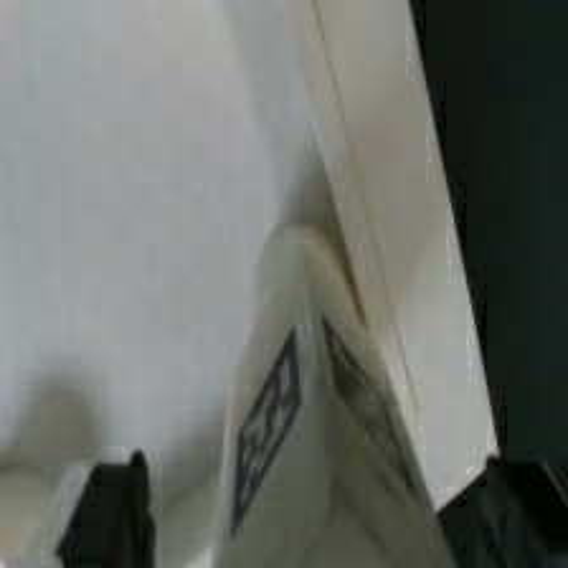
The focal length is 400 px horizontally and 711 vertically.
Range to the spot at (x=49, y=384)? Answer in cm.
Maybe 14.5cm.
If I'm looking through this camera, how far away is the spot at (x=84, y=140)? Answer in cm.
About 13.0cm.
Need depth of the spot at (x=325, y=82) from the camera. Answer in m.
The camera is 0.104m from the spot at (x=325, y=82).
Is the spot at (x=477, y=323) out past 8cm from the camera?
yes
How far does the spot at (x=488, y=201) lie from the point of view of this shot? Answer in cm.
Around 14.0cm.
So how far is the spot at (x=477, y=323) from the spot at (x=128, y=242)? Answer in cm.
Approximately 12.6cm.
